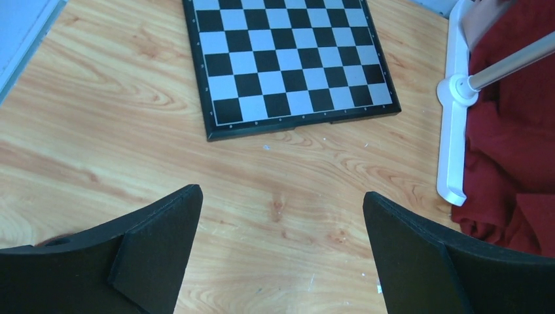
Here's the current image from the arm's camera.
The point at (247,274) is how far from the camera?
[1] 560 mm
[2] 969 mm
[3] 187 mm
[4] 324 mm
4
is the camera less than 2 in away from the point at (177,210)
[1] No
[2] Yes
1
